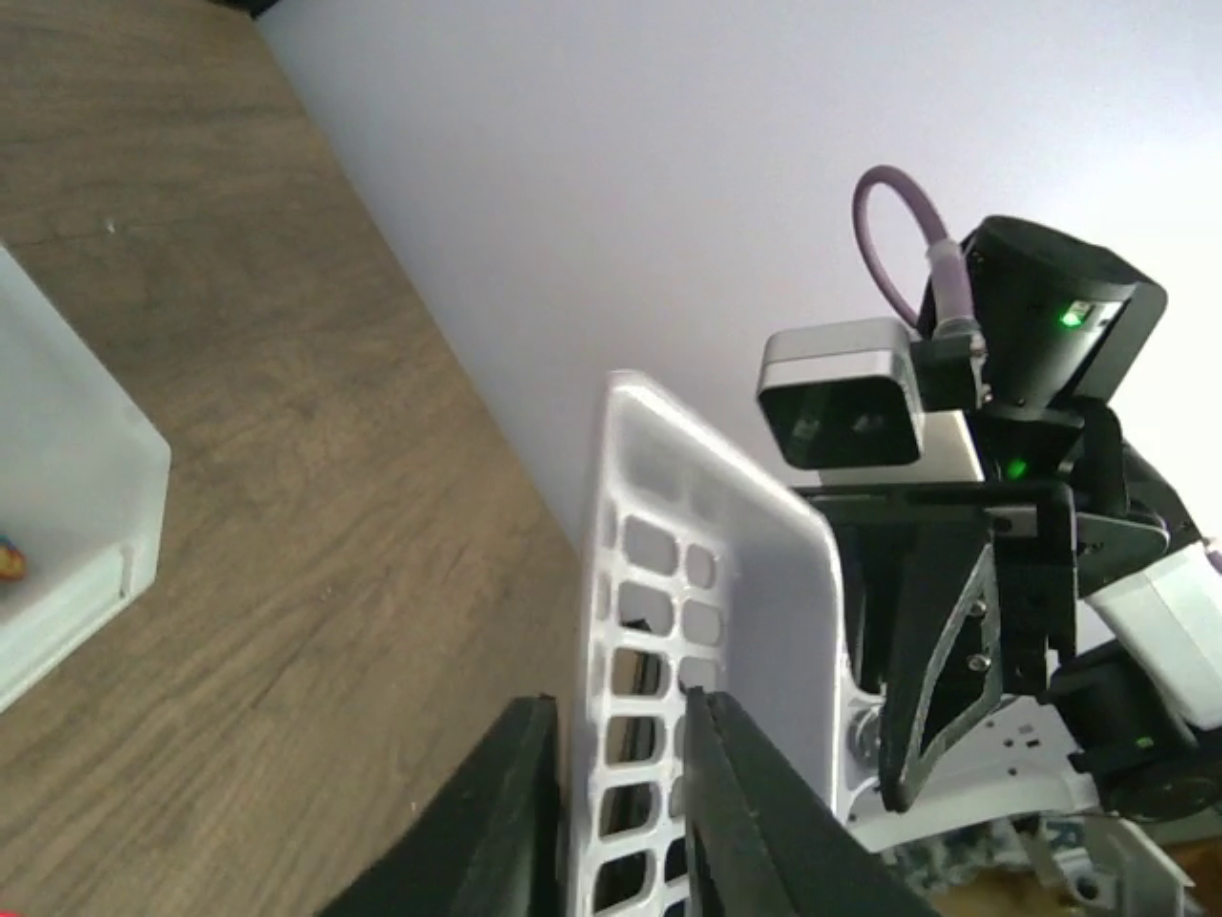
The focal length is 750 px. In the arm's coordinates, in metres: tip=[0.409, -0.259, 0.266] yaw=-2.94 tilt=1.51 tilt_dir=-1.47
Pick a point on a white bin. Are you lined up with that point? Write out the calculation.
White bin: at (83, 457)
Going straight down, the gripper lands: left of the picture
Offset right in the picture ≈ -0.049 m (measured parallel to the ground, though from here the point appears right of the landing spot)
Offset up in the picture ≈ 0.162 m
Picture right, in the arm's axes = (cos(yaw), sin(yaw)) = (cos(-2.94), sin(-2.94)) = (-0.980, -0.200)
Picture up, in the arm's axes = (-sin(yaw), cos(yaw)) = (0.200, -0.980)
Move = offset right × picture right + offset up × picture up = -0.049 × (-0.980, -0.200) + 0.162 × (0.200, -0.980) = (0.080, -0.149) m
Goal = tip + move = (0.409, -0.259) + (0.080, -0.149) = (0.489, -0.408) m
Distance to move = √(0.080² + (-0.149)²) = 0.169 m
Lined up (within 0.02 m)? 0.169 ≥ 0.02, so no
